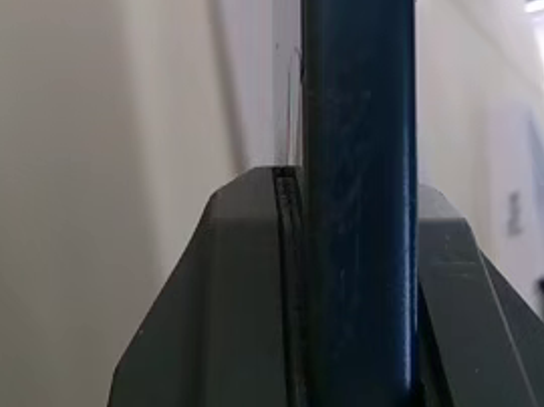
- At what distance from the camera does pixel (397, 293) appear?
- 6.3 cm
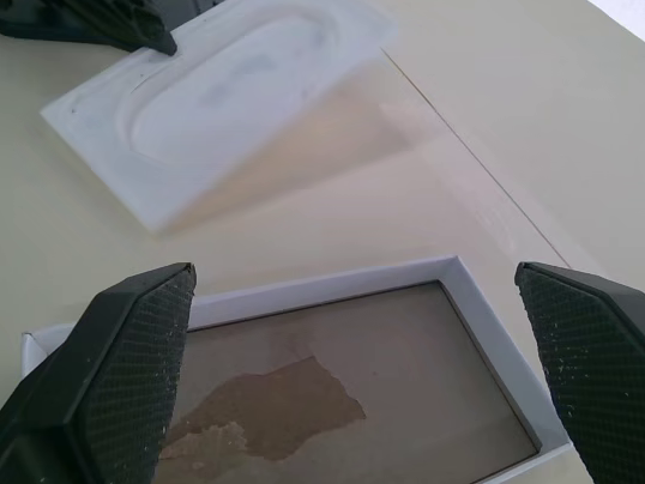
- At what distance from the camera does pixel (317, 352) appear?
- 19.4 cm
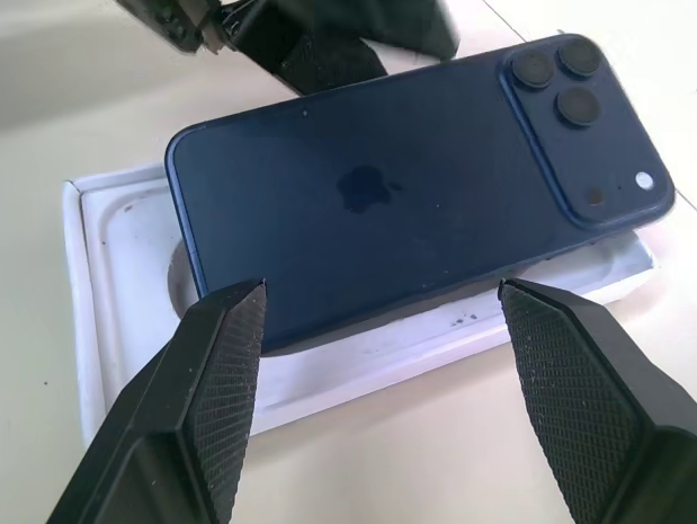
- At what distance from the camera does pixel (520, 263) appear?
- 13.9 cm
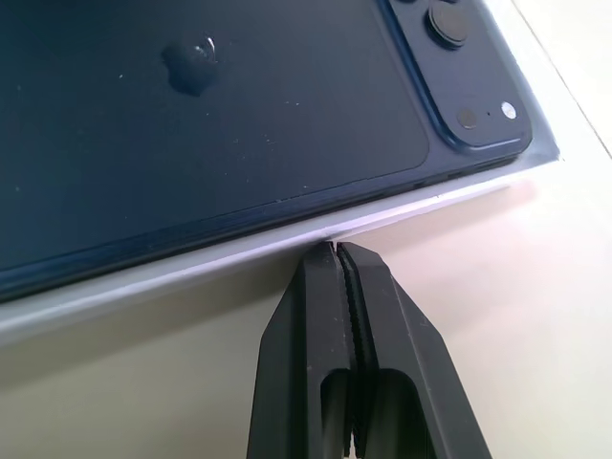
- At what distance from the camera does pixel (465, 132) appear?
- 10.7 cm
